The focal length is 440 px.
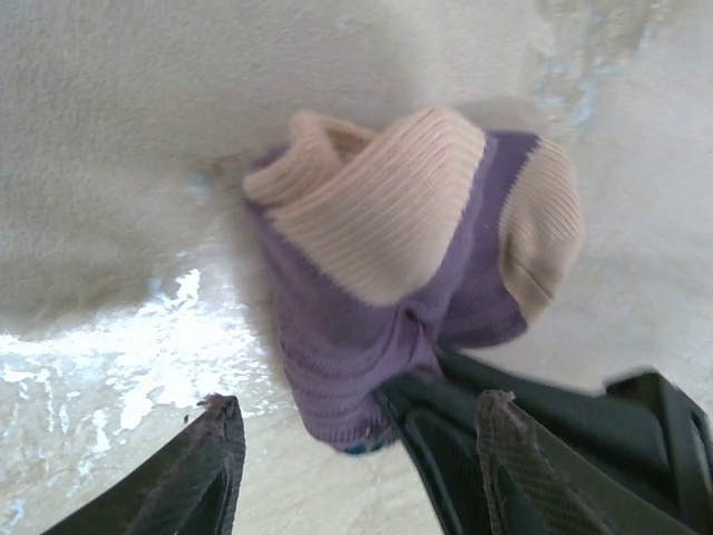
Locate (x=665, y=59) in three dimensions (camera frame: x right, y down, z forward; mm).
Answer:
(145, -95, 199)

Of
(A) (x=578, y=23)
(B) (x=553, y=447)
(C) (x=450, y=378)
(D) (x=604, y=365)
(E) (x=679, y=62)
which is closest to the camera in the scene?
(B) (x=553, y=447)

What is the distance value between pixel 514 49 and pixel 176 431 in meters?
0.168

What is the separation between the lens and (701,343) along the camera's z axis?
388 mm

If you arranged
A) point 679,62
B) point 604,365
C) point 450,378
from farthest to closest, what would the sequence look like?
1. point 604,365
2. point 679,62
3. point 450,378

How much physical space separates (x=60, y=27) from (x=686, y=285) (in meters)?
0.389

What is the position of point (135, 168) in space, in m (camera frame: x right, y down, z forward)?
(-0.051, -0.022, 0.101)

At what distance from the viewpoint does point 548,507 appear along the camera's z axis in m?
0.063

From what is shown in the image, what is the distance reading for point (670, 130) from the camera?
22.5 cm

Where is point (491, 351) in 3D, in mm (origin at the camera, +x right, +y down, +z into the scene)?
(68, 42, 209)

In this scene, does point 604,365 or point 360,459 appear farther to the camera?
point 604,365

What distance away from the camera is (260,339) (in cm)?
13.6

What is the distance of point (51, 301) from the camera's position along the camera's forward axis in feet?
0.333

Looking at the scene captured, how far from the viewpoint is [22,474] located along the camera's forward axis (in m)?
0.112

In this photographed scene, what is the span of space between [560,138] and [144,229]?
0.162 meters

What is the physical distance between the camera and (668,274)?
0.292 meters

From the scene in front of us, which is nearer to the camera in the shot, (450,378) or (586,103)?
(450,378)

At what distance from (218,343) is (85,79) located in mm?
75

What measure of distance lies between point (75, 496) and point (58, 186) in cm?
8.9

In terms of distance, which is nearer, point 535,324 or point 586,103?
point 586,103

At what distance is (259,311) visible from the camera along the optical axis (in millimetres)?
132

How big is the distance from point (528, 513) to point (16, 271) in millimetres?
115

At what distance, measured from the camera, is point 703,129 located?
0.798 ft
